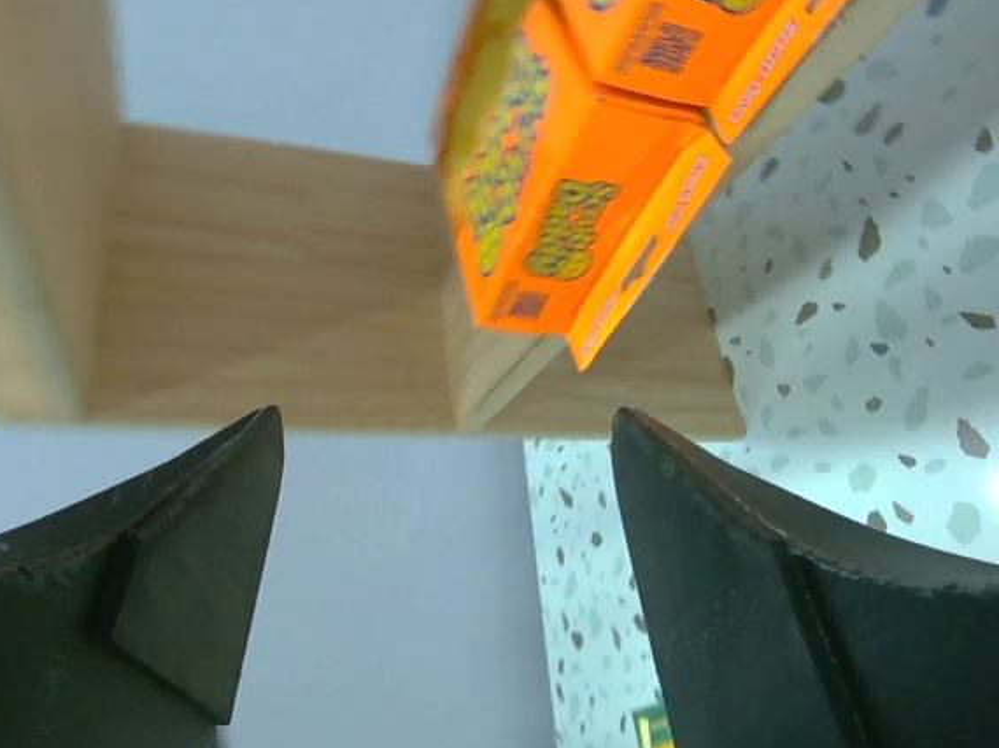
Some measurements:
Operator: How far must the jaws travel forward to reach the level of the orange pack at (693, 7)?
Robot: about 102 mm
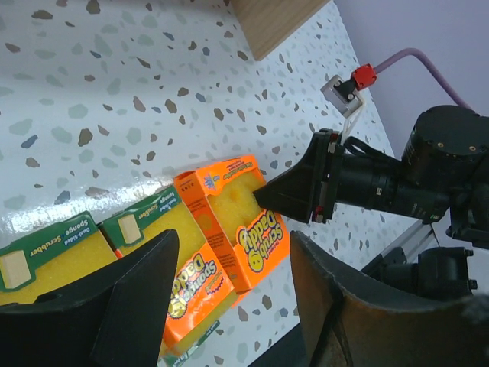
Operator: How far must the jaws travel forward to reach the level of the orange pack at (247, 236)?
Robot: about 94 mm
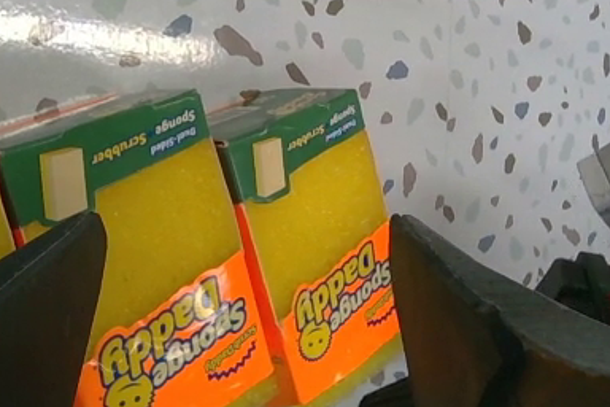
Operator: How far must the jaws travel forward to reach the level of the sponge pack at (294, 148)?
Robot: about 73 mm
